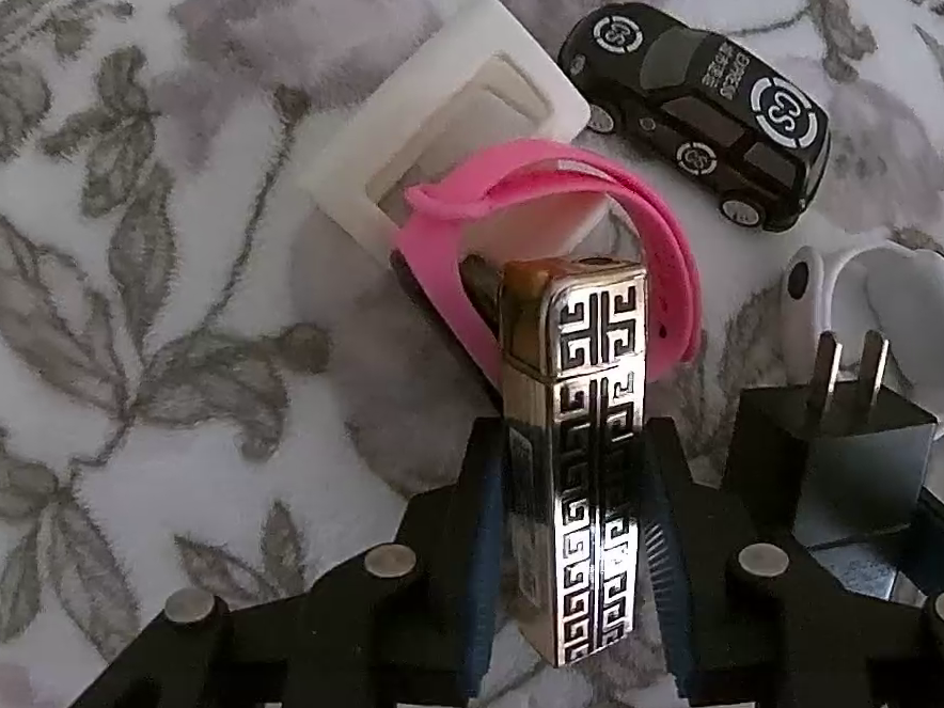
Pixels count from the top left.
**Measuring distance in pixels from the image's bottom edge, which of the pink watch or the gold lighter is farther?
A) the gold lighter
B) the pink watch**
B)

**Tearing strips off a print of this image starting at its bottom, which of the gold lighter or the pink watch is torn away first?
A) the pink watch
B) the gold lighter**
B)

